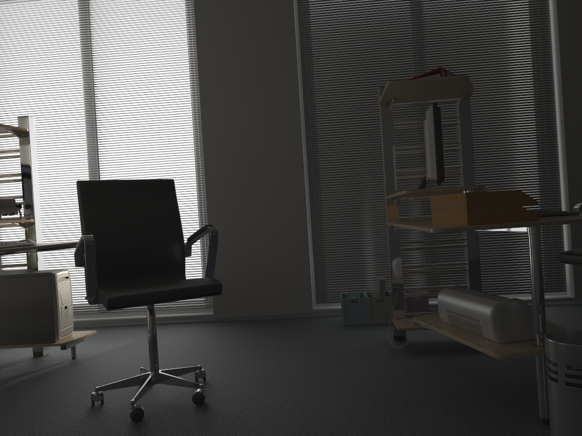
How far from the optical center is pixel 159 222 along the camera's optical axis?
8.48ft

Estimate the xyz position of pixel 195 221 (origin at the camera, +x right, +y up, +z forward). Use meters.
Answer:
(-0.80, -0.03, 4.24)

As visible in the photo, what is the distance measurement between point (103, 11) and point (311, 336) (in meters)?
3.14

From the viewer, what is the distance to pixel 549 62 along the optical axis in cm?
391

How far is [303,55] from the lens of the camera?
4052 mm

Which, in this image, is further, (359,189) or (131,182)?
(359,189)

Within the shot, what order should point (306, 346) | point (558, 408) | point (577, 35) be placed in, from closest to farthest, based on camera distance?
point (558, 408)
point (306, 346)
point (577, 35)

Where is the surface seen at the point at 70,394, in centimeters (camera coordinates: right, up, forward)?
(-108, -86, 246)

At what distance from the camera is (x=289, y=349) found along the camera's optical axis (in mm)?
3040

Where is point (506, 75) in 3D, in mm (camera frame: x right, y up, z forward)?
(1685, 1117, 3937)

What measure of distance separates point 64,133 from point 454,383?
3686mm

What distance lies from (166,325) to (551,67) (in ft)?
11.9

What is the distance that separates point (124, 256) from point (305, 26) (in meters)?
2.52

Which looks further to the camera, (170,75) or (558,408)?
(170,75)

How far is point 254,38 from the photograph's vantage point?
4.01 m

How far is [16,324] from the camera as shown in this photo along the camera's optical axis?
3.03 metres

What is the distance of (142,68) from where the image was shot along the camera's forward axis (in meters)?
4.17

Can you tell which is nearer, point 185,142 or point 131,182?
point 131,182

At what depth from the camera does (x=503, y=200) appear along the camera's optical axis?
1807 mm

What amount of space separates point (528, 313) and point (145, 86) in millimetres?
3520

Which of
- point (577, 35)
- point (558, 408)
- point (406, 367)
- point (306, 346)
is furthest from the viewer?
point (577, 35)

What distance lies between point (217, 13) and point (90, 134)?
1482 millimetres

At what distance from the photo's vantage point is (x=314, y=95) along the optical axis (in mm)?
4054
